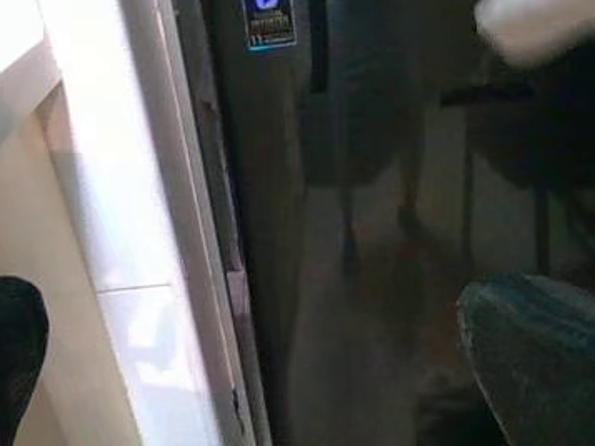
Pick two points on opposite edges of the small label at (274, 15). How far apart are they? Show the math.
Physical size: about 4.4 cm
Edges: (246, 19), (292, 13)
Size in the image = sqrt((292 - 246)^2 + (19 - 13)^2) = 46 px
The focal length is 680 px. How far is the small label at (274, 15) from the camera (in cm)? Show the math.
Depth = focal length * physical size / size in the image = 680 * 4.4 / 46 = 65.0 cm
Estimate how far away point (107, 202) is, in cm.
55.9
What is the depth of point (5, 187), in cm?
45.0
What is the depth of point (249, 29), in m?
0.652
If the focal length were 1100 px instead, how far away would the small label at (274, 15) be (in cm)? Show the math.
Depth = focal length * physical size / size in the image = 1100 * 4.4 / 46 = 105.2 cm
